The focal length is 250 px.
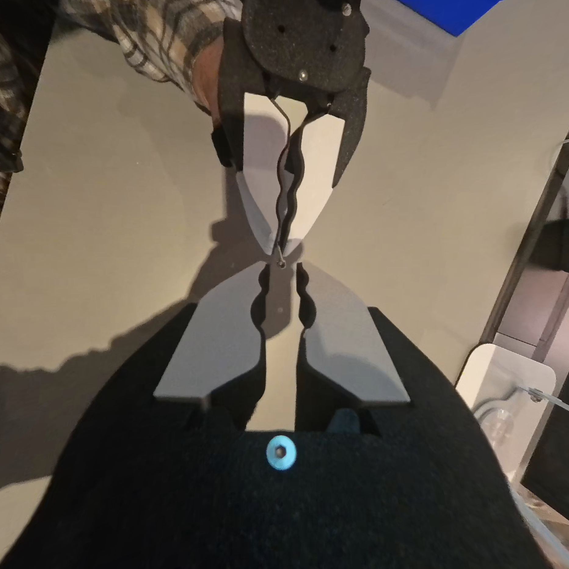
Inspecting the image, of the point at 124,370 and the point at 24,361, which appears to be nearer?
the point at 124,370

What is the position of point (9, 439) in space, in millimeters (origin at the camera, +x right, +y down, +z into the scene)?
(-294, 165, 262)

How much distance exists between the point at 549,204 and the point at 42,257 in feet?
2.036

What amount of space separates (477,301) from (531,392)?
15.3 cm

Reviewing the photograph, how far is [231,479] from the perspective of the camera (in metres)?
0.046

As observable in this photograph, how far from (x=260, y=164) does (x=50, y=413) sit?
13.43 inches

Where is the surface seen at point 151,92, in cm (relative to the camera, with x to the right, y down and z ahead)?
(-13.3, -19.3, 24.4)

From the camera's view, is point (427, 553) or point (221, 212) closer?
point (427, 553)

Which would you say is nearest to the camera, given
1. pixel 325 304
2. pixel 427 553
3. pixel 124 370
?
pixel 427 553

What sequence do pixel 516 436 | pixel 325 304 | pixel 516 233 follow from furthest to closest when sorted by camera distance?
1. pixel 516 436
2. pixel 516 233
3. pixel 325 304

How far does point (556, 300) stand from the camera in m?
0.364

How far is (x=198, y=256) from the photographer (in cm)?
27.1

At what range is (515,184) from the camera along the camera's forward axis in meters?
0.327

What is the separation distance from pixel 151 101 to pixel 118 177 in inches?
3.30

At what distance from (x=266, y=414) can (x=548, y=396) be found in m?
0.385

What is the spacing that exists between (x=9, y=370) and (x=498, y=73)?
65.1cm

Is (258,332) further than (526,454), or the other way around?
(526,454)

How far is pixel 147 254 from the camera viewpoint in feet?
0.860

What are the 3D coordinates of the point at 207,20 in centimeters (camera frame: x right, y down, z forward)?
(-5.3, -18.3, 16.8)

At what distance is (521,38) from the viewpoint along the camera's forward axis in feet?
0.987

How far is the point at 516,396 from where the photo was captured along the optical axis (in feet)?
1.197

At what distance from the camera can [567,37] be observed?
31.1cm

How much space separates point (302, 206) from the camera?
16.0 centimetres
